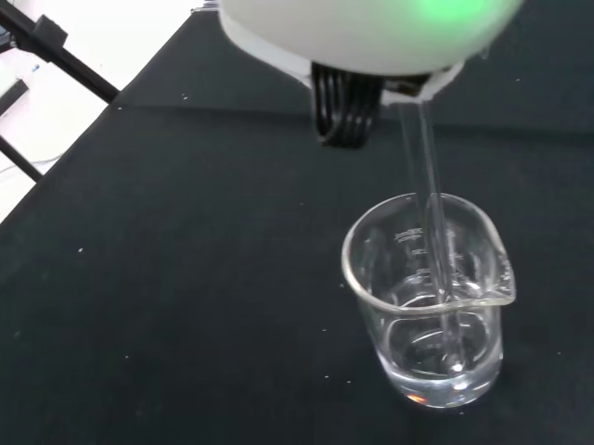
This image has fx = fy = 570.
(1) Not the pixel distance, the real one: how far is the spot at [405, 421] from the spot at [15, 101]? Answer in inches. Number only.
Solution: 92.2
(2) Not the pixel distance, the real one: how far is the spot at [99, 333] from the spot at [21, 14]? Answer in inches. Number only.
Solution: 13.8
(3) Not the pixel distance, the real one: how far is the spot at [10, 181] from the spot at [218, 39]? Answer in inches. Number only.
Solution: 60.6
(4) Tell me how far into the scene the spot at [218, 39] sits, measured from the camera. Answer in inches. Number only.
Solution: 24.5
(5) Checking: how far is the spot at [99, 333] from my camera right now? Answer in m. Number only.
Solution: 0.396
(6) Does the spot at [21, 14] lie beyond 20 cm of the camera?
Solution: Yep.
